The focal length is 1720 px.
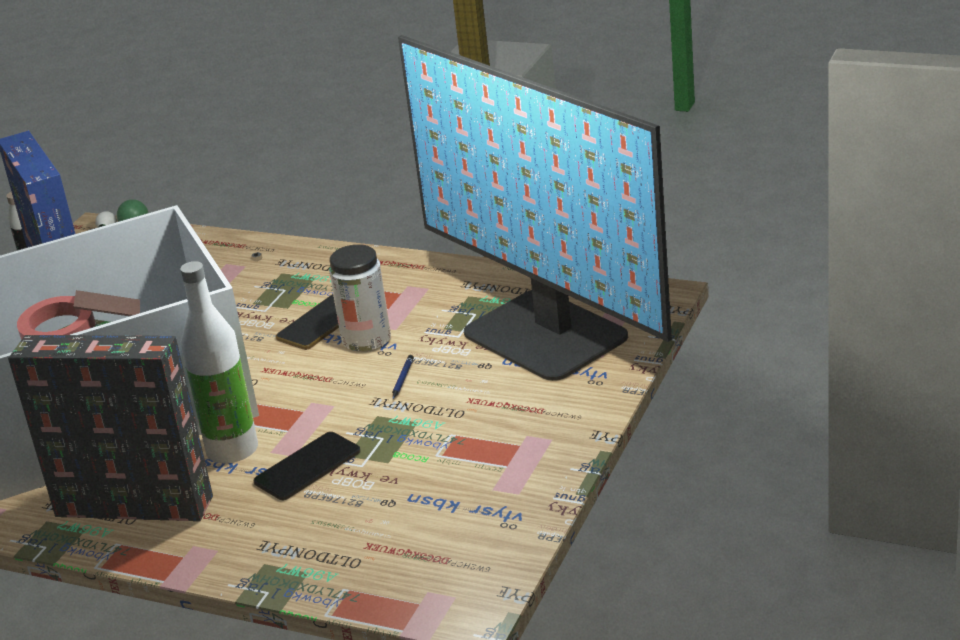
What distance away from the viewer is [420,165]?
2.694 metres

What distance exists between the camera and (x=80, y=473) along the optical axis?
2.320m

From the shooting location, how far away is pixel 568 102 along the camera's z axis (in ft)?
7.695

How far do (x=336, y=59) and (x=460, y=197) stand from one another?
3.044 meters

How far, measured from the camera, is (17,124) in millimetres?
5410

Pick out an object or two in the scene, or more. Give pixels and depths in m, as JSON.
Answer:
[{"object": "box", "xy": [112, 426], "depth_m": 2.265}, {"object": "bottle", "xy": [215, 375], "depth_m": 2.361}]

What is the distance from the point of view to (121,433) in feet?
7.444

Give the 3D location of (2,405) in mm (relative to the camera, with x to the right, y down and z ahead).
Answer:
(-655, 117, 2355)

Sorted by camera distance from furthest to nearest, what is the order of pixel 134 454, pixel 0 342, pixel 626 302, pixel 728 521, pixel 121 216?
pixel 728 521 > pixel 121 216 > pixel 0 342 > pixel 626 302 > pixel 134 454

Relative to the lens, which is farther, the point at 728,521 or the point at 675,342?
the point at 728,521

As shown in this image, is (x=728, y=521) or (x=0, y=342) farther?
(x=728, y=521)

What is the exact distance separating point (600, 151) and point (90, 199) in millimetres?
2861

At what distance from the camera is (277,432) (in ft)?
8.172

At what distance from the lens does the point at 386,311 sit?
264.5cm

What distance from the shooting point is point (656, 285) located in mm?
2367

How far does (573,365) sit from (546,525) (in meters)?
0.363

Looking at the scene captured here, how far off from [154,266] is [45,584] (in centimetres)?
102.6

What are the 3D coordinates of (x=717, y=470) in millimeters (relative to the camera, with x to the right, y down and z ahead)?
(486, 308, 3509)
